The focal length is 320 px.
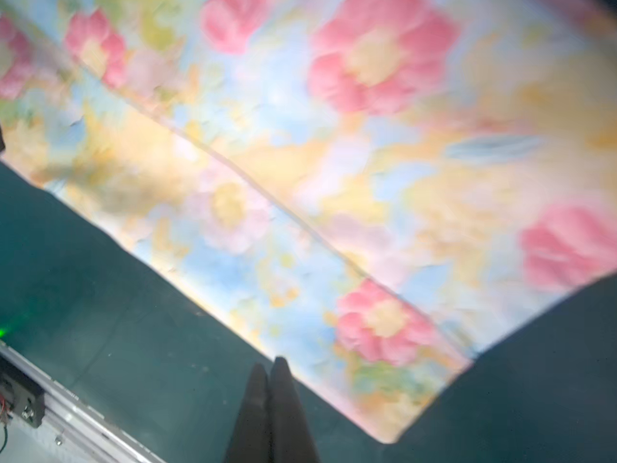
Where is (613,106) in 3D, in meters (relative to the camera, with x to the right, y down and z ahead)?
(0.099, -0.039, 0.119)

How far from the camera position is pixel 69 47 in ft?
0.50

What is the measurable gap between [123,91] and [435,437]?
0.846 feet

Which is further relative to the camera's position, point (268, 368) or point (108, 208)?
point (268, 368)

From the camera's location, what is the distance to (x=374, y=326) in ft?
0.61

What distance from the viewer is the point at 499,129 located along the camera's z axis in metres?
0.13

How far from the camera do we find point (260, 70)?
0.14 meters

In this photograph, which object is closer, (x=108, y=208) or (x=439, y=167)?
(x=439, y=167)

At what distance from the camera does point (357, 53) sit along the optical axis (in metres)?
0.12

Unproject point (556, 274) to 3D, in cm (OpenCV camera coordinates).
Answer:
(9.9, 1.5, 15.1)

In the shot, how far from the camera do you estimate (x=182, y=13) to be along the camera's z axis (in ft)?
0.43

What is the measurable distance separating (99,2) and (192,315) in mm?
188

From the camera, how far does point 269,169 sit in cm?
16.2

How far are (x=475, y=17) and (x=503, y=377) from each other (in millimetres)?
160

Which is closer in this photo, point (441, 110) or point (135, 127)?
point (441, 110)

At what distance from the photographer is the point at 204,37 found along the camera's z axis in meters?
0.14

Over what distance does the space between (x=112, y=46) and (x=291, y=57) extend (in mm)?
95

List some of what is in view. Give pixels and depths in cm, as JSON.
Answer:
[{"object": "flowered skirt", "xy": [298, 126], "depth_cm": 14.7}]
